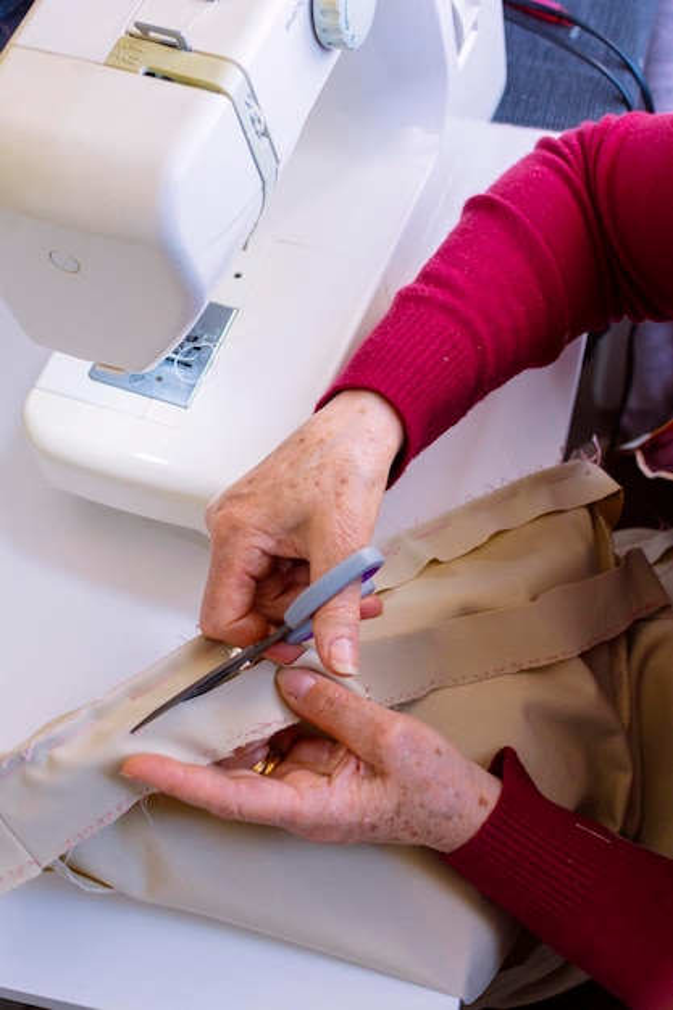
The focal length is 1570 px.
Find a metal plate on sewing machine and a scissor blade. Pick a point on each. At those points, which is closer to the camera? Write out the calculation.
Metal plate on sewing machine: at (178, 362), depth ≈ 81.4 cm
Scissor blade: at (209, 681), depth ≈ 68.5 cm
Comparison: 68.5 < 81.4
Closer: scissor blade
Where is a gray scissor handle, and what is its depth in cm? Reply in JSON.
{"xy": [331, 589], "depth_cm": 65.6}
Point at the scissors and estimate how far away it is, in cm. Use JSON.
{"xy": [286, 631], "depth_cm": 68.3}
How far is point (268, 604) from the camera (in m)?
0.74
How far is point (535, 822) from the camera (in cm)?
72.7
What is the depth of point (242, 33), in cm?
65.9
